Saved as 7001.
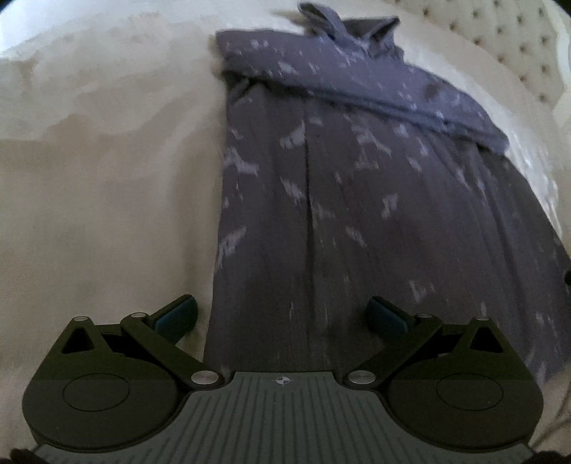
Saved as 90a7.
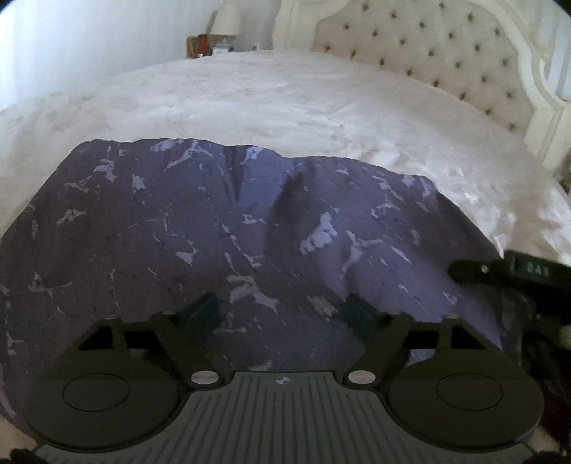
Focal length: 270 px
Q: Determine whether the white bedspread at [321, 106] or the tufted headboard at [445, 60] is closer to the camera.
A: The white bedspread, it seems.
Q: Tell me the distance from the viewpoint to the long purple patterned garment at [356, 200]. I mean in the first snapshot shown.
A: It's roughly 0.179m from the lens.
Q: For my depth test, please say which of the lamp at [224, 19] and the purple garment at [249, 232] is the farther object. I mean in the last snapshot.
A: It's the lamp.
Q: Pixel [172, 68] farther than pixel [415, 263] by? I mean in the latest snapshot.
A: 0.444m, approximately.
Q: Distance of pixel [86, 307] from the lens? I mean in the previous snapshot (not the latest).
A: The depth is 0.111m.
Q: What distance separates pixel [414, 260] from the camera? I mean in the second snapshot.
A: Somewhere near 0.193m.
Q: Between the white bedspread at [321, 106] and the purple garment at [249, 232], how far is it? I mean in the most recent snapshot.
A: About 0.440m.
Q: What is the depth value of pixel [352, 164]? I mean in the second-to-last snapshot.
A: Looks like 0.198m.
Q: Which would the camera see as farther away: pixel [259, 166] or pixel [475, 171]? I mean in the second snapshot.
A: Pixel [475, 171] lies farther out.
